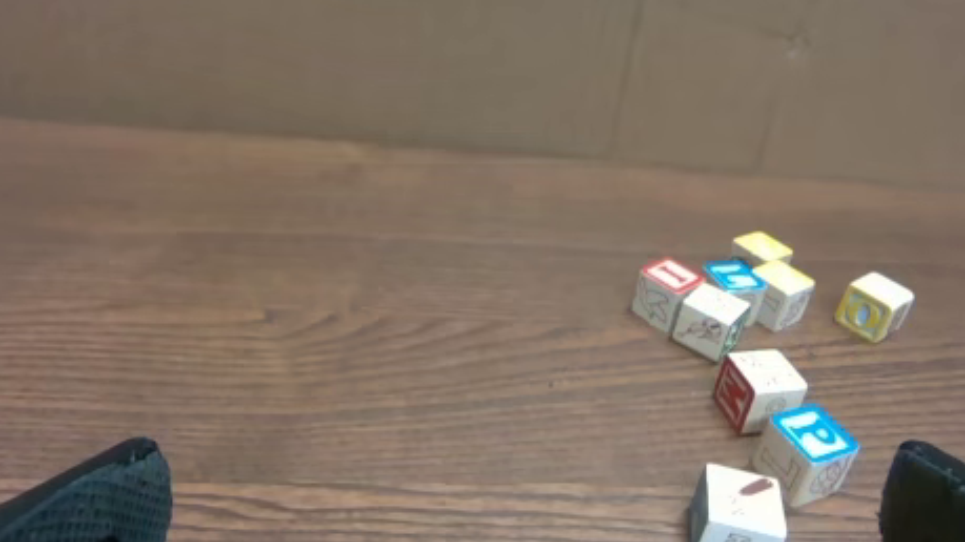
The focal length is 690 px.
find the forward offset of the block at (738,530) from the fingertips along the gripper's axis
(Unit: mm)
116 millimetres along the approach axis.
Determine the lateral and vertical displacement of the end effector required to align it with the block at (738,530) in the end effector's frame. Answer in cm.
Move the gripper 8.7 centimetres to the right and 14.6 centimetres down.
